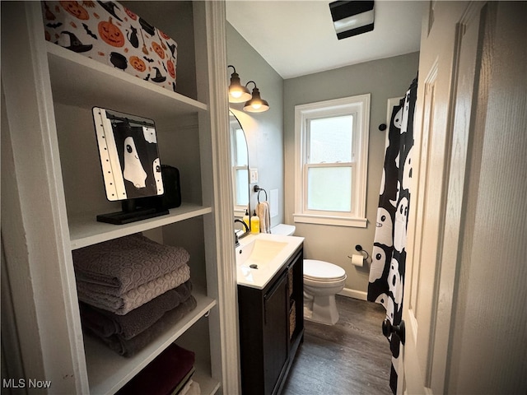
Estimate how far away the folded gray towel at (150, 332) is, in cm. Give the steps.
Edge pixels: (82, 318), (196, 306)
Actual size ≈ 33.6 cm
Apparent size = √((196 − 82)² + (318 − 306)²) = 115 px
Focal length ≈ 210 px
Depth = focal length × actual size ÷ apparent size = 210 × 33.6 ÷ 115 = 61.4 cm
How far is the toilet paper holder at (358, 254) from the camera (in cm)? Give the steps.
Edge pixels: (354, 247), (368, 262)
Actual size ≈ 22.0 cm
Apparent size = √((368 − 354)² + (262 − 247)²) = 21 px
Depth = focal length × actual size ÷ apparent size = 210 × 22.0 ÷ 21 = 220.0 cm
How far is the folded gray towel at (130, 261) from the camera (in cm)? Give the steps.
Edge pixels: (76, 280), (186, 250)
Actual size ≈ 33.6 cm
Apparent size = √((186 − 76)² + (280 − 250)²) = 114 px
Depth = focal length × actual size ÷ apparent size = 210 × 33.6 ÷ 114 = 61.9 cm
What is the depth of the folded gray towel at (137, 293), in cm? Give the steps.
Edge pixels: (77, 296), (190, 276)
Actual size ≈ 32.0 cm
Apparent size = √((190 − 77)² + (296 − 276)²) = 115 px
Depth = focal length × actual size ÷ apparent size = 210 × 32.0 ÷ 115 = 58.4 cm
